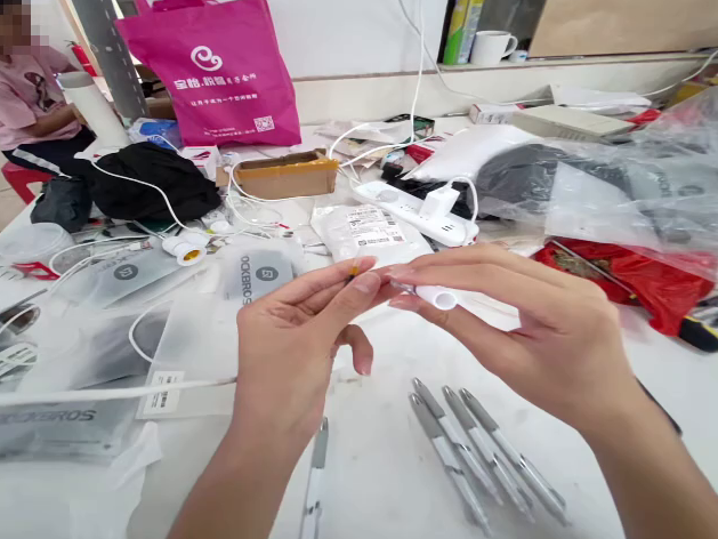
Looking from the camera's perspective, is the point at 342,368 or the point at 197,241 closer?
the point at 342,368

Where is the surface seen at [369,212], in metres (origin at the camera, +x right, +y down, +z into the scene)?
(0.016, -0.126, 0.576)

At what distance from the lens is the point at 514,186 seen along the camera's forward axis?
1.836 feet

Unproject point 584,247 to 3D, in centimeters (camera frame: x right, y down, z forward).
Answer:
(33.7, -4.7, 55.8)

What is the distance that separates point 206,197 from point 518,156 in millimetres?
550

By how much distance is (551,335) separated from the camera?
0.186 meters

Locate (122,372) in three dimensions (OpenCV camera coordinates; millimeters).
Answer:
(-268, 151, 412)

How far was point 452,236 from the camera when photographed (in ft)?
1.874

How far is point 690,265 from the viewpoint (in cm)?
47.0

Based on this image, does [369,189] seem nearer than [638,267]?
No

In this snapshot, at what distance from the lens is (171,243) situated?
51.8 cm

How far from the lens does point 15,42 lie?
3.111 ft

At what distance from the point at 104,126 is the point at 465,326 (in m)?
1.018

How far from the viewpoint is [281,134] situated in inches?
30.50

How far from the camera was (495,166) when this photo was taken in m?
0.582

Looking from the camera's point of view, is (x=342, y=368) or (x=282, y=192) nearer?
(x=342, y=368)

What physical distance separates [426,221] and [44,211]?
0.642 m

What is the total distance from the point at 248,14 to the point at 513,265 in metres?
0.798

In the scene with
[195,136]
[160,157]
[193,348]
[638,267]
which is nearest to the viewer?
[193,348]

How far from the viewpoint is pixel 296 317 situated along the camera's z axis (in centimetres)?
25.9

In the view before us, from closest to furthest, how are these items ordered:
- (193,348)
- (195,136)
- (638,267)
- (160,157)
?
(193,348), (638,267), (160,157), (195,136)

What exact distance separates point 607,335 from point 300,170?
21.56 inches

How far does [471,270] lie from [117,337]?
446 millimetres
